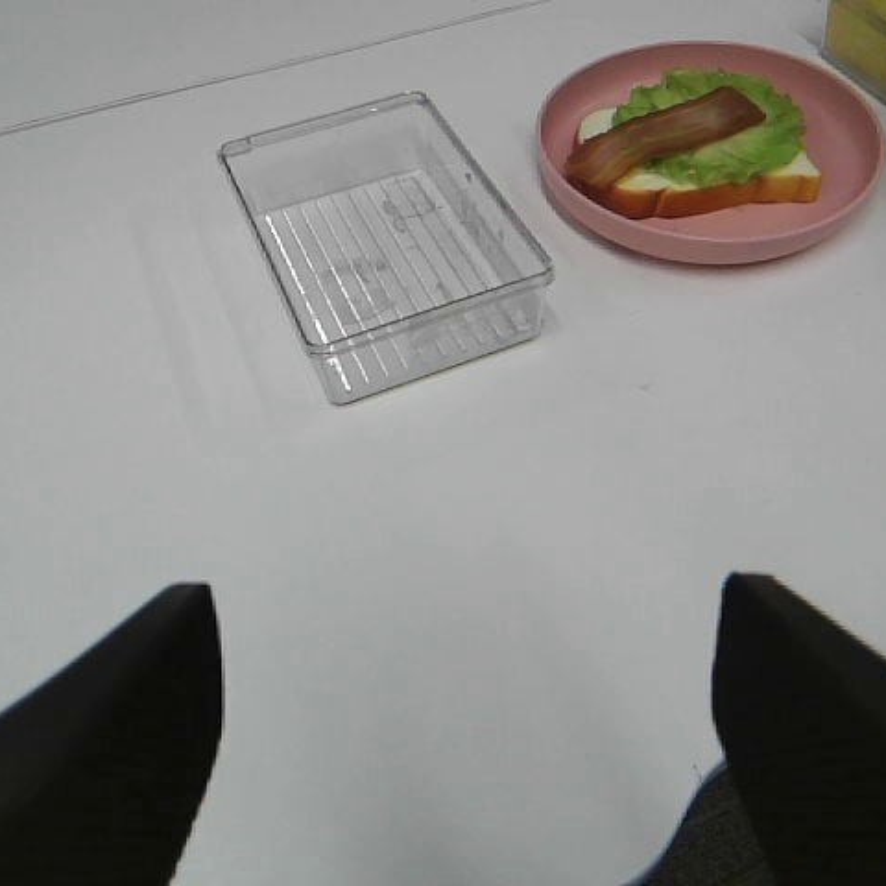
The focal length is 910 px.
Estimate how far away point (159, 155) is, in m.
0.62
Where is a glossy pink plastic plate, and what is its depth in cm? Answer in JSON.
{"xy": [846, 143], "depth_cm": 57.1}
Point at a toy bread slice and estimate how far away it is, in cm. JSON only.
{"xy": [641, 194], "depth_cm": 54.1}
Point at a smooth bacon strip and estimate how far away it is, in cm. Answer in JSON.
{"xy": [722, 111], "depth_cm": 56.4}
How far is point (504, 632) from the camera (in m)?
0.39
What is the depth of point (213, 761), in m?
0.12
